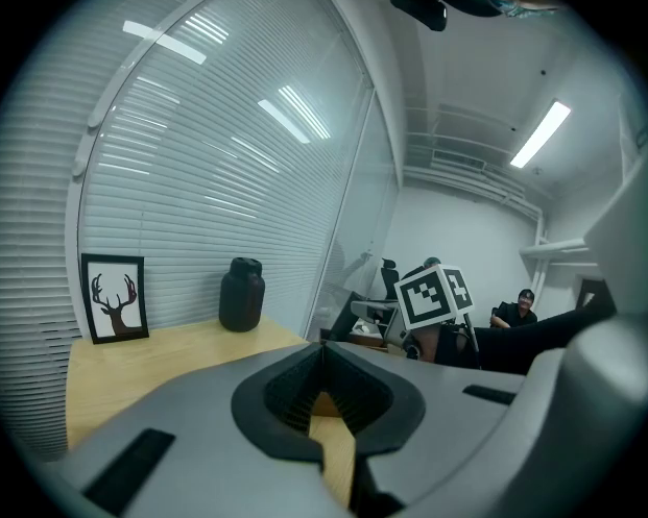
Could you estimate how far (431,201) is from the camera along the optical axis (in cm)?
260.0

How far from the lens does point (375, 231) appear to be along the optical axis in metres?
2.013

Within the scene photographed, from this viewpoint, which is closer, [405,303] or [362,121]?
[405,303]

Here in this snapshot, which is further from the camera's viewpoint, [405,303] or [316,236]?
[316,236]

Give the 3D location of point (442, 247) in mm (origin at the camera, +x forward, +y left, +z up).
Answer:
(2505, -2186, 223)

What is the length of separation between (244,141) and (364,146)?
101.9cm

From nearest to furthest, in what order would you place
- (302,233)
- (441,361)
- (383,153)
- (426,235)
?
(441,361)
(302,233)
(383,153)
(426,235)

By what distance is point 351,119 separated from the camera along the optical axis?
0.822 m

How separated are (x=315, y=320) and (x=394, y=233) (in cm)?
236.8

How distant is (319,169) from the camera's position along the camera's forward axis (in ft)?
2.463

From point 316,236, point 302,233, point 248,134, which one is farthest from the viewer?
point 316,236

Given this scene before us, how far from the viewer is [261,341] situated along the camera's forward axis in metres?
0.427

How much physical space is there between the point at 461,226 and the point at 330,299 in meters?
2.863

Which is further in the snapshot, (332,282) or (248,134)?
(332,282)

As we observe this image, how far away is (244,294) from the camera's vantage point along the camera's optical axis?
40.7cm

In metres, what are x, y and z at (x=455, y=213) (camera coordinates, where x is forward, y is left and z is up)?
(2.413, -2.467, 0.880)

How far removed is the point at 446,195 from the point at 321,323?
3.185 metres

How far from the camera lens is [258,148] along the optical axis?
0.448 m

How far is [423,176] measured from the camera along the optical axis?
2459 mm

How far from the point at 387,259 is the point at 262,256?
2.709m

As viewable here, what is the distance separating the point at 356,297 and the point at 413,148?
10.940ft

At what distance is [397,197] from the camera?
2.831m

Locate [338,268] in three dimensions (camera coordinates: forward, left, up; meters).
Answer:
(1.299, -0.121, -0.078)
